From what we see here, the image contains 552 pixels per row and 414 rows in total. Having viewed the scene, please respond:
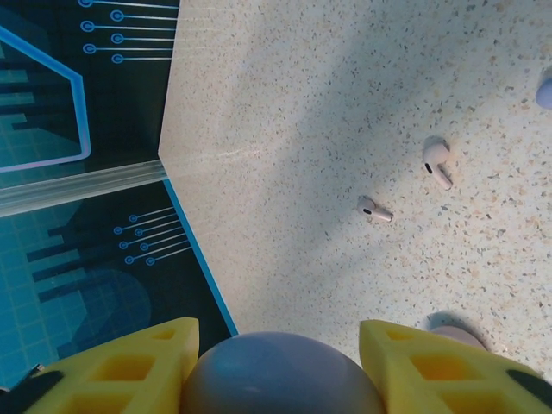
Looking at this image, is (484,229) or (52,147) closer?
(484,229)

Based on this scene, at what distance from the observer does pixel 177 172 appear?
707 millimetres

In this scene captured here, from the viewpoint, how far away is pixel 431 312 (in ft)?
0.887

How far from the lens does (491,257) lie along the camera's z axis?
22.0cm

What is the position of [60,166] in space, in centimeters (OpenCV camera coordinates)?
(-44.3, -8.9, 68.5)

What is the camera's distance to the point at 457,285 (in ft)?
0.805

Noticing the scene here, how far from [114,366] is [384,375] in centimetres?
5.9

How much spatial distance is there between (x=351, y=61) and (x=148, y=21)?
0.377m

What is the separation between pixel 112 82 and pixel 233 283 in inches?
15.84

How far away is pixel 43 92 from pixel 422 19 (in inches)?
21.93

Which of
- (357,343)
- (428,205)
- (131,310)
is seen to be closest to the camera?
(428,205)

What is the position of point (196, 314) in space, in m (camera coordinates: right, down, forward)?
(-0.174, 0.223, 0.723)

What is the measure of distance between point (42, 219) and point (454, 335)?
0.769 m

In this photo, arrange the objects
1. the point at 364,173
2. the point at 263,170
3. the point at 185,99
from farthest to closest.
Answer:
1. the point at 185,99
2. the point at 263,170
3. the point at 364,173

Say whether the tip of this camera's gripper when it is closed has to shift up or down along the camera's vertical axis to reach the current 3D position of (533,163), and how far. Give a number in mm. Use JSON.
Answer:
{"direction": "up", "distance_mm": 61}

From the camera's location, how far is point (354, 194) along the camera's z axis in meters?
0.307

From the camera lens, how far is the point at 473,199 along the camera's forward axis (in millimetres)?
219

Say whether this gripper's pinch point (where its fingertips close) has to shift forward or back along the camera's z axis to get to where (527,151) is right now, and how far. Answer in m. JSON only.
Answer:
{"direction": "forward", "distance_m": 0.095}

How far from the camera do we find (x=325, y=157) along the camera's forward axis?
0.324m

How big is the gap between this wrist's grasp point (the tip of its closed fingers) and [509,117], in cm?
18.6

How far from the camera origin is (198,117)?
54.3cm

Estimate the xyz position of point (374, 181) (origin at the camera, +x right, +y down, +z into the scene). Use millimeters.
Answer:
(82, -24, 284)

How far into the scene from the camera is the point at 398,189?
0.266 m

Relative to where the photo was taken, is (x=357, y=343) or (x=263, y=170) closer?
(x=357, y=343)

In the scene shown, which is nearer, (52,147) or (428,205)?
(428,205)

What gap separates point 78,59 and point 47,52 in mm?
39

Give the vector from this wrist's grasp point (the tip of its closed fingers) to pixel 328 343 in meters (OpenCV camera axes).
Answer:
(0.060, 0.126, 0.314)
